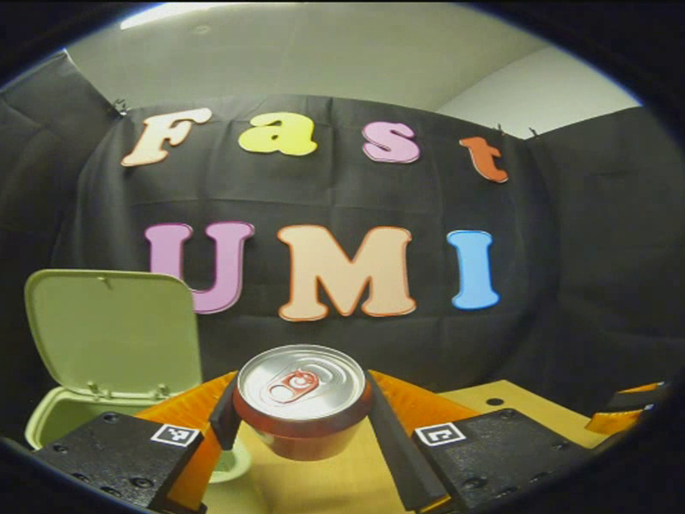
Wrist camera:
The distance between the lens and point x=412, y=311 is 71 centimetres.
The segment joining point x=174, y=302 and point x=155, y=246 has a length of 52 centimetres.
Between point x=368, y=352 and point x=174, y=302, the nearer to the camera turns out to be point x=174, y=302.
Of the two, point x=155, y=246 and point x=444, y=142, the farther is point x=444, y=142.
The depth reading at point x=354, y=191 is 77 centimetres.
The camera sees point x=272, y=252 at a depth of 67 centimetres.
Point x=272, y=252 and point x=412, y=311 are 42 centimetres apart.
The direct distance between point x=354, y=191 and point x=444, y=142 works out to 42 centimetres.
